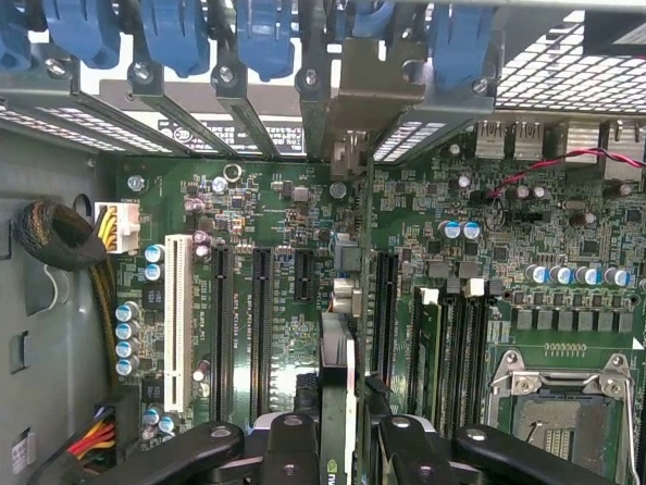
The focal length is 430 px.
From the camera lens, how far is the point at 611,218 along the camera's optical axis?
21.6 centimetres

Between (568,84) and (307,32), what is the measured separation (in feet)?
0.31

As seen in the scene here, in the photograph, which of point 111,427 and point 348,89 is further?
point 111,427

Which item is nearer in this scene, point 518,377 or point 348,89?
point 348,89

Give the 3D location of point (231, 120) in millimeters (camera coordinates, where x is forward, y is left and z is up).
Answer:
(137, 29, 39)

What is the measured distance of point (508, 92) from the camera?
0.510 ft

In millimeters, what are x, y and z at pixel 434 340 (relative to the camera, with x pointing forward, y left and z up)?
(215, -56, -50)

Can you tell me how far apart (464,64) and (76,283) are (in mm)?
182

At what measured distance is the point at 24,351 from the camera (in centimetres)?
15.8

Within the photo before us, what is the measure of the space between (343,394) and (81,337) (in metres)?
0.14

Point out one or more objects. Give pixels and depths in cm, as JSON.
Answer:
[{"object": "motherboard", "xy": [276, 204], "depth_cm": 21.4}, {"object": "processor socket", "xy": [564, 411], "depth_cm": 21.9}, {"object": "blue clips", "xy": [265, 30], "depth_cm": 8.9}, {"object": "gpu", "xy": [340, 363], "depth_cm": 13.0}]

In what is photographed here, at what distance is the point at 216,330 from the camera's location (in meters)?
0.21

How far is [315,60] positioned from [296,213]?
0.12m

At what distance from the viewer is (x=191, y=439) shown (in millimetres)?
94

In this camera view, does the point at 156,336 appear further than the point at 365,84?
Yes

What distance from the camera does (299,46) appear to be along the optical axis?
0.331ft

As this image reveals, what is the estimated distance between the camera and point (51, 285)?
173 millimetres

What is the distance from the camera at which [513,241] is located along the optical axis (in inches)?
8.50
